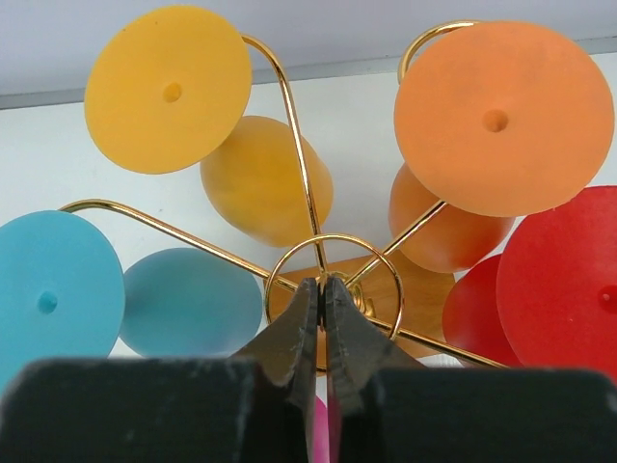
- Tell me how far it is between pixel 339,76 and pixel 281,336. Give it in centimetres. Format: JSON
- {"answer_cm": 54.5}
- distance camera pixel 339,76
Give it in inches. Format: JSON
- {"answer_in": 22.8}
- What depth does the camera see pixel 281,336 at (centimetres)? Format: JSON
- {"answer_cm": 9.1}
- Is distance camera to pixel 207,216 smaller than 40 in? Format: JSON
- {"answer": true}
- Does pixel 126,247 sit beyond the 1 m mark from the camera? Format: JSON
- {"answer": false}
